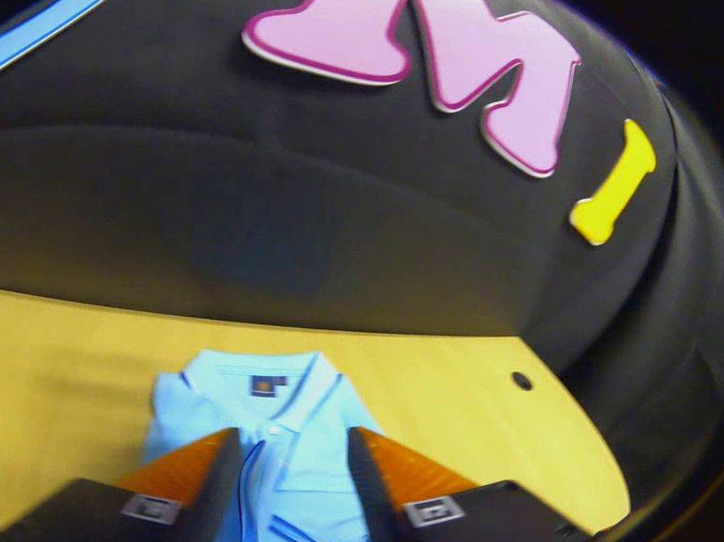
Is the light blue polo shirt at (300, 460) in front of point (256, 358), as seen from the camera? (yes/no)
Yes.
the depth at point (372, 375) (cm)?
Approximately 34.5 cm.
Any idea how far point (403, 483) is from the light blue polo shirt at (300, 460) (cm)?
Approximately 18.3 cm.
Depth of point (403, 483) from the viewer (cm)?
Approximately 8.1 cm.
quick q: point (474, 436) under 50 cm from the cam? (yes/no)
Yes.
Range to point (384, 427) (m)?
Approximately 0.276 m.
